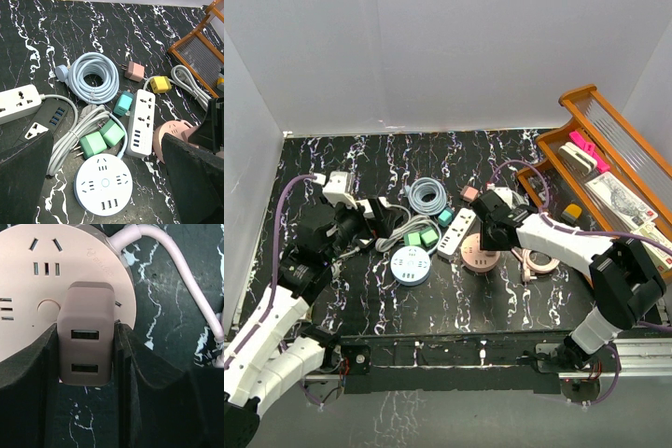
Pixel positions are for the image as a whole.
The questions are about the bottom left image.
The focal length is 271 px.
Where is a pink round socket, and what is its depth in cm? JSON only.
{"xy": [14, 302], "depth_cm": 16.9}
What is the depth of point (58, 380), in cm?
12.9
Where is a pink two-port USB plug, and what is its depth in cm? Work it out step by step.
Location: (84, 343)
Edge pixels: (58, 332), (113, 334)
Span in the image = √((113 - 58)² + (334 - 332)²) = 55 px
Real span ≈ 2.6 cm
Distance from the camera = focal length · real span / span in the image = 271 · 2.6 / 55 = 12.8 cm
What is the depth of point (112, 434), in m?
0.240
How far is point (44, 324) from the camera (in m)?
0.174
